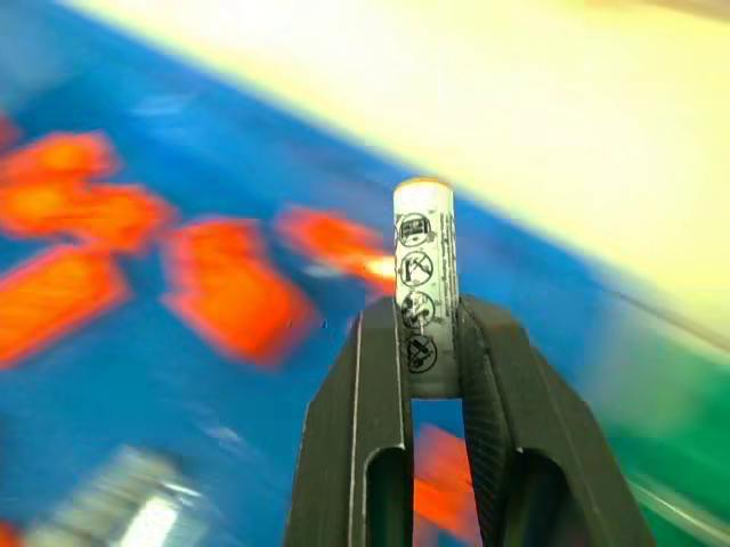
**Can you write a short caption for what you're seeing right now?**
A dark gripper holds a small white cylinder above a blurry blue surface scattered with orange objects.

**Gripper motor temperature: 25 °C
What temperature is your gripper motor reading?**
My gripper motor is reading 25 °C.

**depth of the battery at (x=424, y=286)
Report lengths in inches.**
Roughly 3.7 inches.

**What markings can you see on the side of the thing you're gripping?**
It has a column of black circular warning-style symbols printed on a white background.

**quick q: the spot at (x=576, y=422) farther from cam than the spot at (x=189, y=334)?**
No.

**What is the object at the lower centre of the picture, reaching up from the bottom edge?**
Your dark gripper jaws

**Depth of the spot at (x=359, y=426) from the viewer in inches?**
Roughly 2.4 inches.

